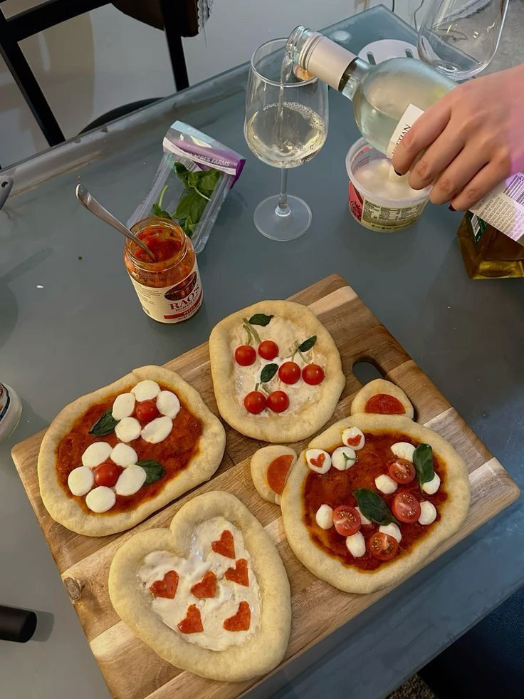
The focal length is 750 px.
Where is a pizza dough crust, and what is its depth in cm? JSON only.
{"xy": [397, 564], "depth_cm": 69.5}
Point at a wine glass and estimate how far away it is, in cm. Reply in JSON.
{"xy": [283, 132], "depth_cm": 78.6}
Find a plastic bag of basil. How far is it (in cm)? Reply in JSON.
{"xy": [191, 182], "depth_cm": 90.1}
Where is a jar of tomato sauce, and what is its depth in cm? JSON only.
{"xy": [166, 273], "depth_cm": 76.2}
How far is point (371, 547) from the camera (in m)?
0.705
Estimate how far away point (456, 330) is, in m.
0.850
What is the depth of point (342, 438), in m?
0.750
